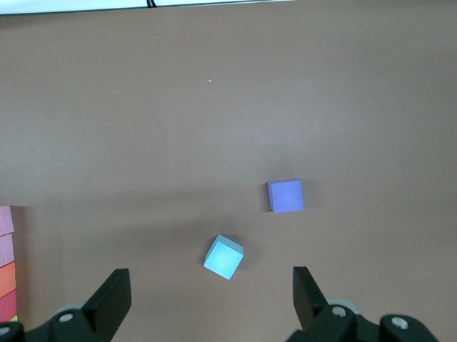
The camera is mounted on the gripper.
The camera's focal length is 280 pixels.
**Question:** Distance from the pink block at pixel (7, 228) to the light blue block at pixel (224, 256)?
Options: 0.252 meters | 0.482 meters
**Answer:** 0.482 meters

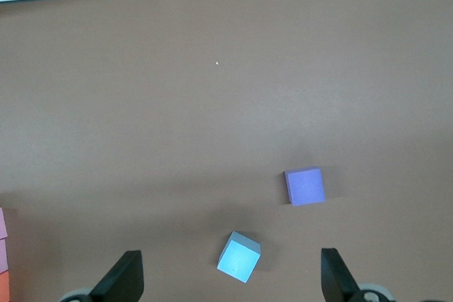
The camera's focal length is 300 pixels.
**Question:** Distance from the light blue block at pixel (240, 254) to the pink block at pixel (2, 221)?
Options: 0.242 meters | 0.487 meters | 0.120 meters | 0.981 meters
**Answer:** 0.487 meters

